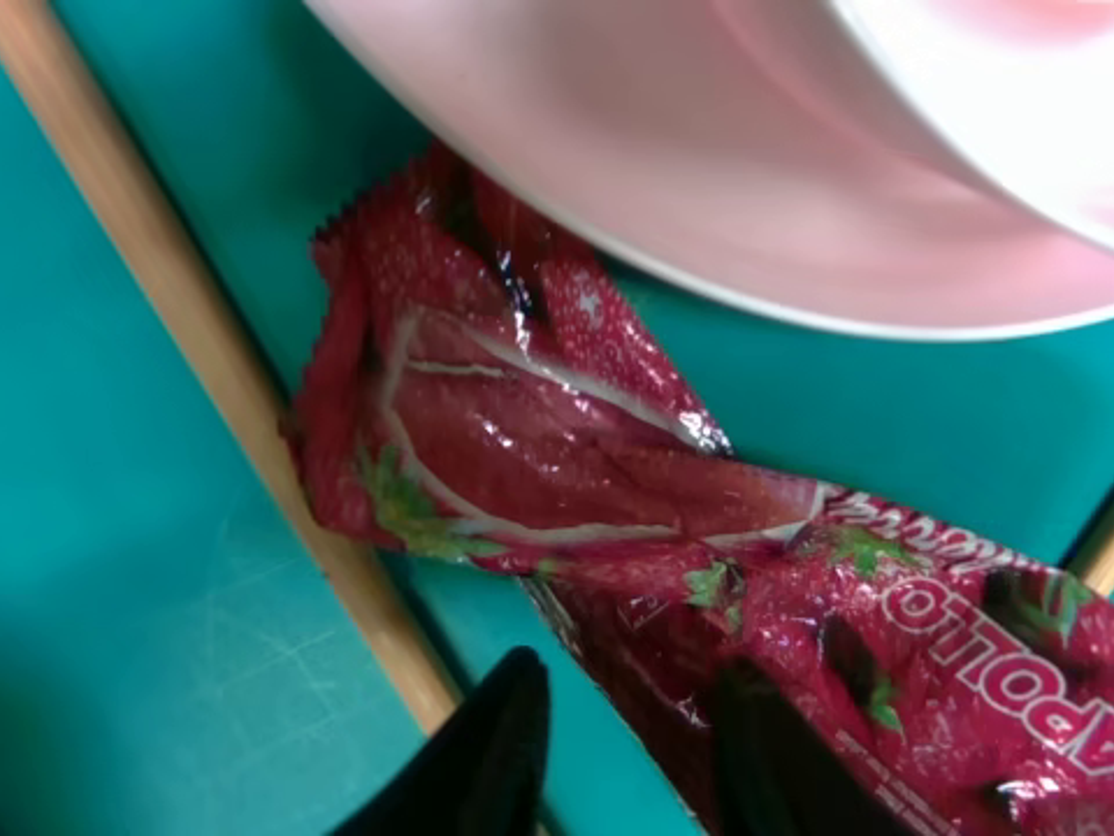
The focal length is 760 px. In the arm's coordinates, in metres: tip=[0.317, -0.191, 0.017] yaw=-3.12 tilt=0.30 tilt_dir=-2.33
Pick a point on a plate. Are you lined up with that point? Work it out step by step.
Plate: at (618, 105)
Where the gripper would land: (625, 687)
Offset right in the picture ≈ 0.003 m
Offset up in the picture ≈ 0.071 m
Picture right, in the arm's axes = (cos(yaw), sin(yaw)) = (cos(-3.12), sin(-3.12)) = (-1.000, -0.022)
Picture up, in the arm's axes = (-sin(yaw), cos(yaw)) = (0.022, -1.000)
Move = offset right · picture right + offset up · picture up = 0.003 · (-1.000, -0.022) + 0.071 · (0.022, -1.000) = (-0.001, -0.071) m
New position = tip + move = (0.317, -0.191) + (-0.001, -0.071) = (0.316, -0.262) m
Length of the move = √((-0.001)² + (-0.071)²) = 0.071 m
Lined up (within 0.02 m)? 0.071 ≥ 0.02, so no
